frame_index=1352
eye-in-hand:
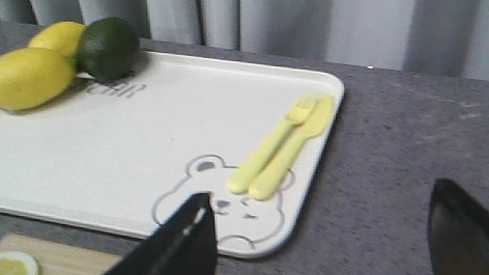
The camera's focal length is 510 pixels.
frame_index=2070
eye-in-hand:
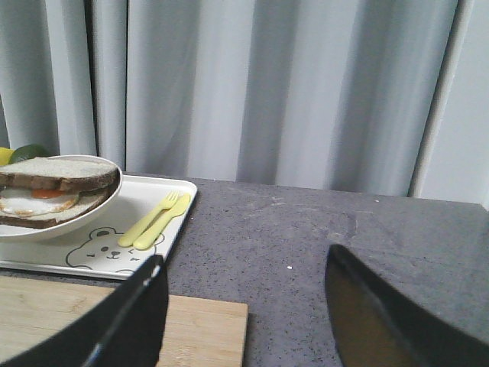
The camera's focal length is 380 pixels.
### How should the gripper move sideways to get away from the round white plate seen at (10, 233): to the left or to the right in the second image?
Right

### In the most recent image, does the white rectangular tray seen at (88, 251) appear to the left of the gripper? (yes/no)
Yes

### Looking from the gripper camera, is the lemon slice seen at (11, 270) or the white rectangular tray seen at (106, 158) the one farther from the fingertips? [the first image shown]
The white rectangular tray

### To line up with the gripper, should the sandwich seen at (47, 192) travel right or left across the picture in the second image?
Right

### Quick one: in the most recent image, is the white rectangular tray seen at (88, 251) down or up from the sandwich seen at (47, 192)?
Down

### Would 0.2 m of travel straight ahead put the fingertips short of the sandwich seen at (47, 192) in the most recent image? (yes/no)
Yes

